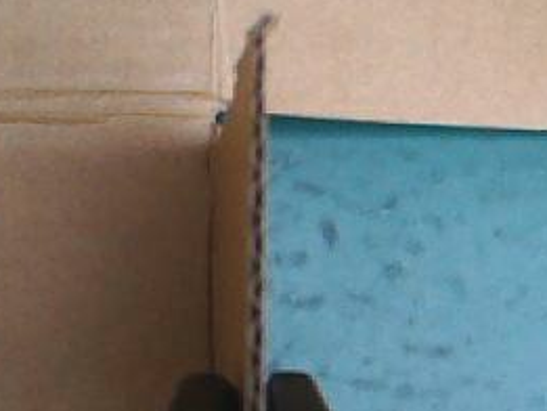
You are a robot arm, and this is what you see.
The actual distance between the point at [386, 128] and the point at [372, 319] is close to 1.6 inches.
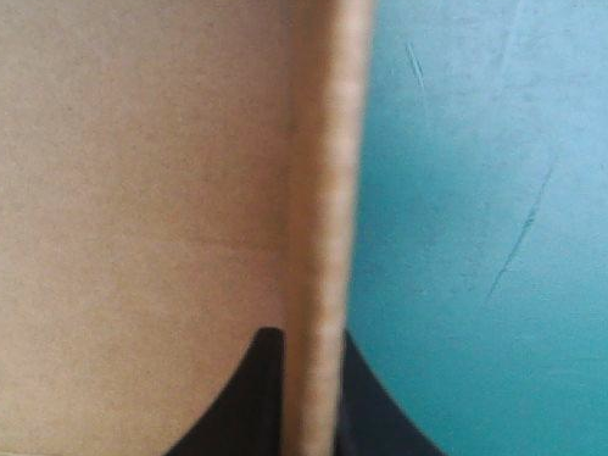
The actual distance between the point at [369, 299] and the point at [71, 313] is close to 3.5 inches.
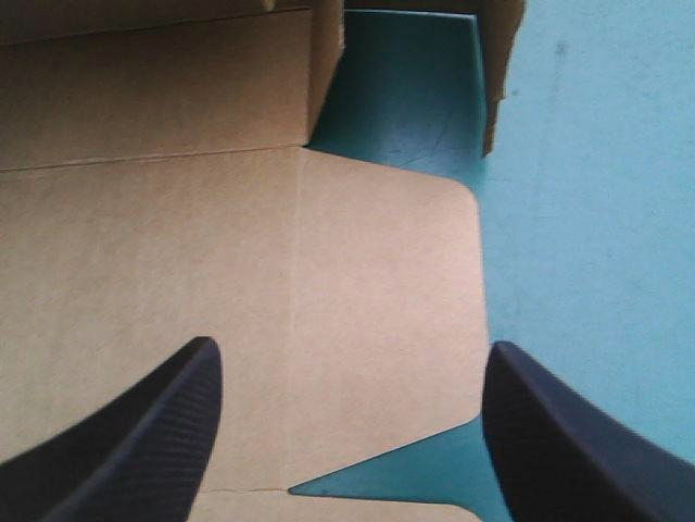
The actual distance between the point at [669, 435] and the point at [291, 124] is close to 9.7 inches.
